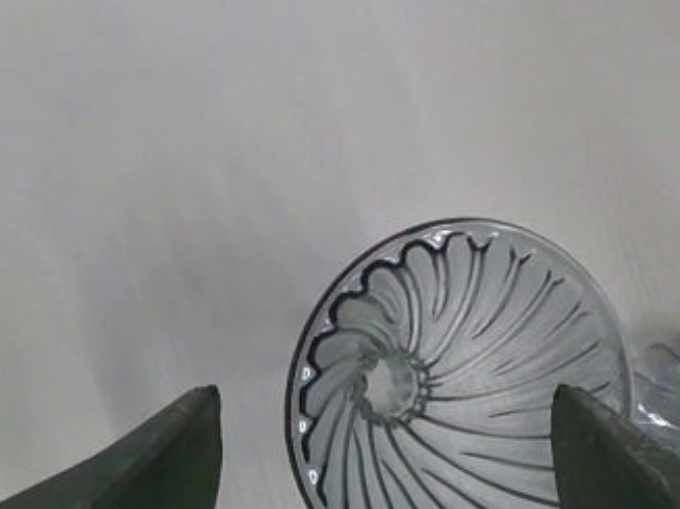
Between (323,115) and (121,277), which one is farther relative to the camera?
(323,115)

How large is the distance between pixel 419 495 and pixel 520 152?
0.150 metres

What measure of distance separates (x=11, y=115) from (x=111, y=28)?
0.150ft

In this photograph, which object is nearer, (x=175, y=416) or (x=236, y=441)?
(x=175, y=416)

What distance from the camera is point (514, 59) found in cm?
33.5

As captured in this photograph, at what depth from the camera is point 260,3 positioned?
0.308 meters

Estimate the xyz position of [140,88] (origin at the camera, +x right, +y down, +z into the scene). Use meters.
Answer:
(-0.070, -0.059, 0.293)

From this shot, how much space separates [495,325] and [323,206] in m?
0.079

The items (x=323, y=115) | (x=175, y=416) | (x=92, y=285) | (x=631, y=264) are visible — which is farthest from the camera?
(x=631, y=264)

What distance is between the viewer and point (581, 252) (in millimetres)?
336

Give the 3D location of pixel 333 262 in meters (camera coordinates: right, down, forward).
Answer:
(-0.002, 0.003, 0.306)

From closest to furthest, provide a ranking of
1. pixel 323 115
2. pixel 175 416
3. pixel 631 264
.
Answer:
1. pixel 175 416
2. pixel 323 115
3. pixel 631 264

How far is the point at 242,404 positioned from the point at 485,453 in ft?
0.307

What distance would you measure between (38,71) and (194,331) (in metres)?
0.102

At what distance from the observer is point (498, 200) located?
1.074 ft

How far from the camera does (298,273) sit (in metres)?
0.302

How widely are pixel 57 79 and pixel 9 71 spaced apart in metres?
0.015

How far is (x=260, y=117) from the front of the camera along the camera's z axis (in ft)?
0.997

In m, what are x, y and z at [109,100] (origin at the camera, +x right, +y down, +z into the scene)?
(-0.080, -0.053, 0.290)

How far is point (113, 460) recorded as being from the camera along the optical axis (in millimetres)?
108

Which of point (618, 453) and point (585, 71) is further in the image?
point (585, 71)

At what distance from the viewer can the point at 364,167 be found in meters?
0.313

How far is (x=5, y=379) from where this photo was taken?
273 millimetres
